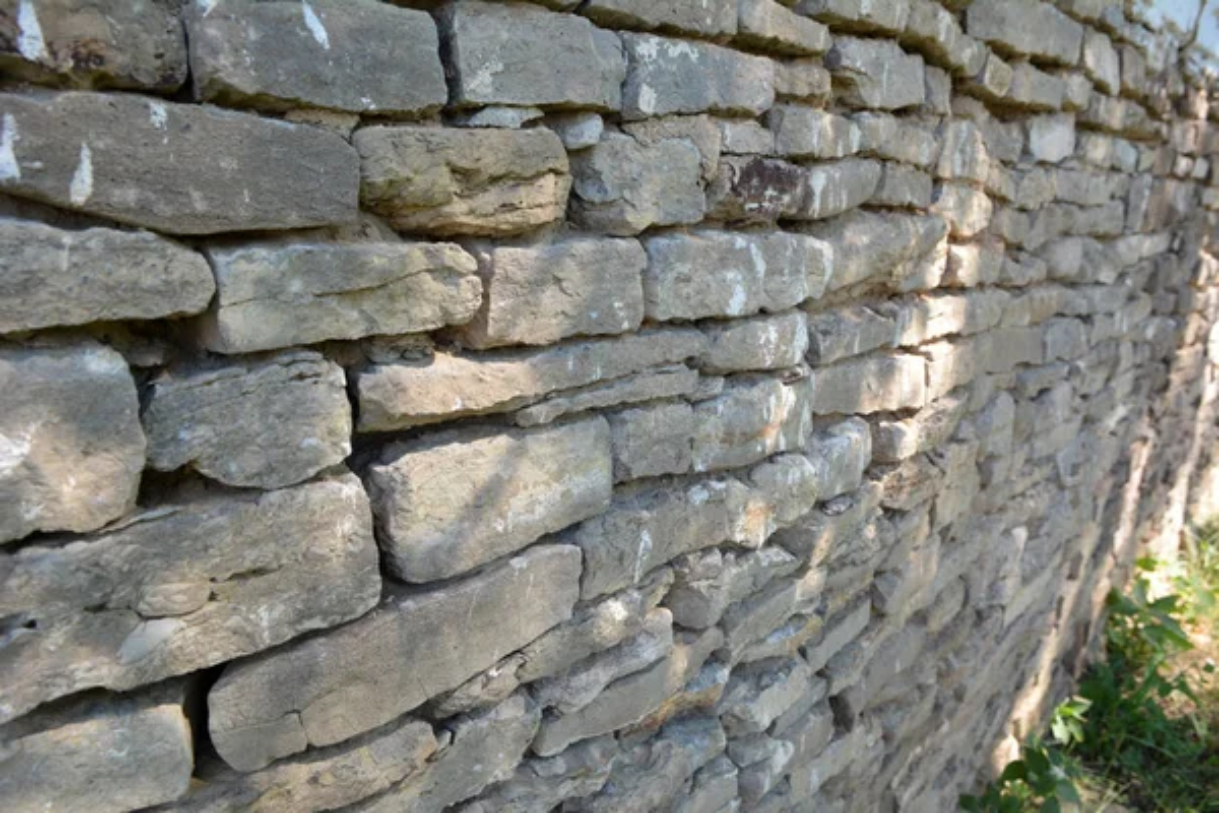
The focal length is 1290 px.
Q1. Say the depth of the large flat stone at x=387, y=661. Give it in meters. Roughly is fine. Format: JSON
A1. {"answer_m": 1.03}

